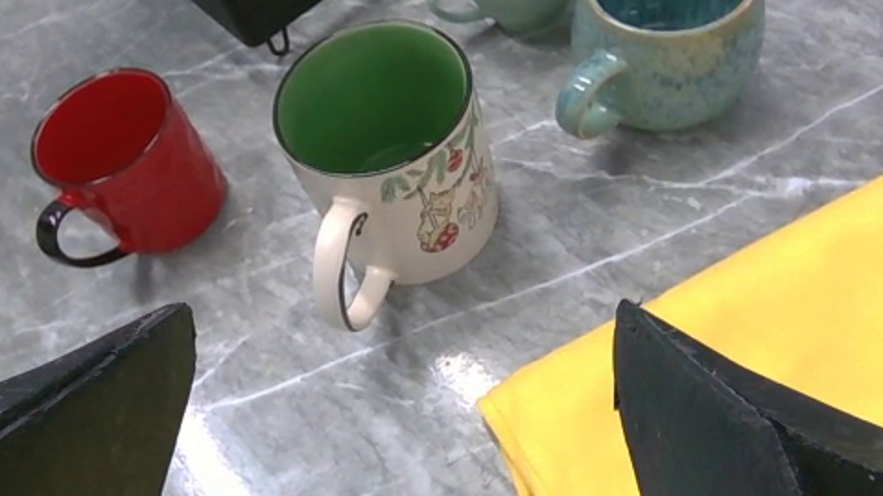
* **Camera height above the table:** 36 cm
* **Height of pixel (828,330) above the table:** 3 cm
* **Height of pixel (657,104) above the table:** 4 cm
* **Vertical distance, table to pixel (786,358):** 3 cm
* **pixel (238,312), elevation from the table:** 0 cm
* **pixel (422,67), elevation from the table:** 8 cm
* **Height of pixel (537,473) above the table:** 3 cm
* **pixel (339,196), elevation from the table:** 10 cm
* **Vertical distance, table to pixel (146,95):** 7 cm
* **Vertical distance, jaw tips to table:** 23 cm
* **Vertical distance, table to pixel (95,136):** 6 cm
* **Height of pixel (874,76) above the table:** 0 cm
